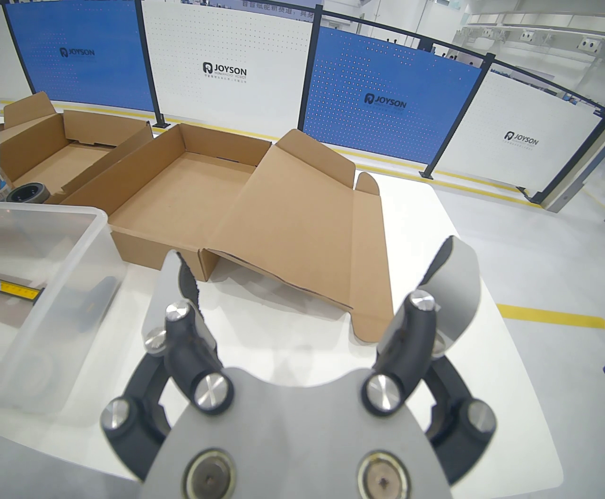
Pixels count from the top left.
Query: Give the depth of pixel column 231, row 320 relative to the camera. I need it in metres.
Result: Close to 0.280 metres.
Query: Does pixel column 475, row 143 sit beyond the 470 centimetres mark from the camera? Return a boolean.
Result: false
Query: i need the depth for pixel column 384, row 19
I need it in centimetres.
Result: The depth is 223.9 centimetres.
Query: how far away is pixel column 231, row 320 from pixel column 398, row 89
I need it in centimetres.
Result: About 243.2 centimetres, straight-line.
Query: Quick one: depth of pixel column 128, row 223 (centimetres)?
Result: Its depth is about 35.5 centimetres.
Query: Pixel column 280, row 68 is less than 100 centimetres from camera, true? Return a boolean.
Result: false
